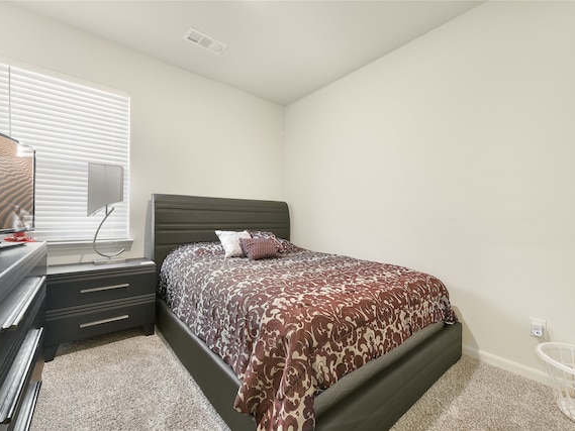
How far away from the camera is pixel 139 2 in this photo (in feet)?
6.89

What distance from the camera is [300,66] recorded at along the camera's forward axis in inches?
114

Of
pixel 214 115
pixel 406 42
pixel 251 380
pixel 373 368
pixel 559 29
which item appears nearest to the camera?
pixel 251 380

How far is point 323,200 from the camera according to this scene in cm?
329

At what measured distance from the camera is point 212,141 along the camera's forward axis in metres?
3.28

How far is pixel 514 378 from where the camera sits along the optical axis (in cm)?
177

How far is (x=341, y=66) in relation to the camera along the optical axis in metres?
2.84

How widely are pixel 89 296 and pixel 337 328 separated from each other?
2.01 meters

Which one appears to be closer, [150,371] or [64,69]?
[150,371]

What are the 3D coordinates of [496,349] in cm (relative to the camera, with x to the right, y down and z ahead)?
(159, 101, 193)

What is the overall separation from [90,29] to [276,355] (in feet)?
10.4

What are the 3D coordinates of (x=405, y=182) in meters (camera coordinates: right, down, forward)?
(1.13, -0.32, 2.45)

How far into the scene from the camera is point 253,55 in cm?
271

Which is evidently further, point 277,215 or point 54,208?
point 277,215

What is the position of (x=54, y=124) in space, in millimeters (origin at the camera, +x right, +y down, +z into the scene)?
(-2064, -808, 2391)

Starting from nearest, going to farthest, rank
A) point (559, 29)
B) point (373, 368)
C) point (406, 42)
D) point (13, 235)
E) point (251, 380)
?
point (251, 380) → point (373, 368) → point (559, 29) → point (13, 235) → point (406, 42)

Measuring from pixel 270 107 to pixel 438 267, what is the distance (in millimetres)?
3000

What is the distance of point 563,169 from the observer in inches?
64.9

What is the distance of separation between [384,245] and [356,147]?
1122 mm

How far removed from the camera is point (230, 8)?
6.92ft

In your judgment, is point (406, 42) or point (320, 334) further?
point (406, 42)

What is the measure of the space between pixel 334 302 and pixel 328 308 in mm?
77

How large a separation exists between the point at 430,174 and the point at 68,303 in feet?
10.2
